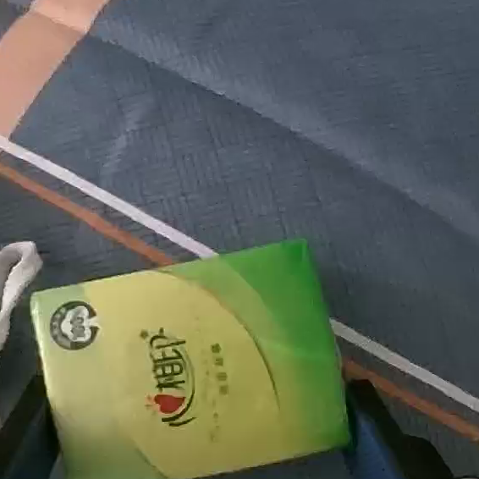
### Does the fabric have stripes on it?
Yes, the fabric has stripes running across it.

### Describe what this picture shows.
A green and yellow pack with a red heart in its logo is seen over dark blue-grey fabric with white and orange-brown stripes, with dark gripper parts at the bottom and a bit of something white at the left edge.

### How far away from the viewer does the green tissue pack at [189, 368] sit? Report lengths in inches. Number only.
4.2

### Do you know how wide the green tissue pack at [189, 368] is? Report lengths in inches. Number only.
2.5

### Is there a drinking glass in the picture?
No, there is no drinking glass in view.

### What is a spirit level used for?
It is used to check whether a surface is perfectly horizontal or vertical.

